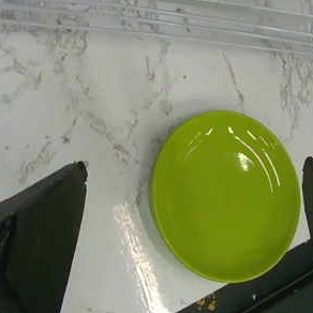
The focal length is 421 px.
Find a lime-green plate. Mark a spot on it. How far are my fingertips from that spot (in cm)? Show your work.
Where the fingertips would meet: at (193, 172), depth ~ 14.9 cm
Lime-green plate: at (226, 194), depth ~ 38.4 cm
Ahead = object depth - fingertip depth = 38.4 - 14.9 = 23.5 cm
Right of the fingertips ~ 2.8 cm
Down from the fingertips ~ 5.0 cm
Total distance = sqrt(ahead**2 + right**2 + down**2) = sqrt(23.5**2 + 2.8**2 + 5.0**2) = 24.2 cm
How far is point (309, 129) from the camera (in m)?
0.454
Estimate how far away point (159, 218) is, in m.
0.339
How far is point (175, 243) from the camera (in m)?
0.342
